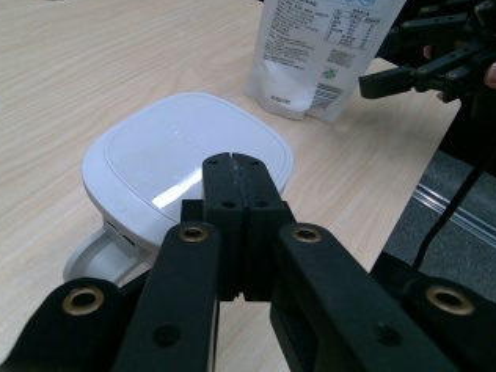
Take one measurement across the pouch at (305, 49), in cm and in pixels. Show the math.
Physical span ~ 10.4 cm
Opposite edges: (256, 40), (369, 61)
Span in the image = sqrt((369 - 256)**2 + (61 - 40)**2) = 115 px
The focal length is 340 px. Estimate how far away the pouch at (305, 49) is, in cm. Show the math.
Depth = focal length * physical span / span in the image = 340 * 10.4 / 115 = 30.7 cm
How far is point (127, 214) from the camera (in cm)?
12.4
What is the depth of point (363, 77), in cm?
29.9
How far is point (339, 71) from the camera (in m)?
0.318
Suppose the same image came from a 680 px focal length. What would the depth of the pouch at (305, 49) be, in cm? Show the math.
Depth = focal length * physical span / span in the image = 680 * 10.4 / 115 = 61.5 cm
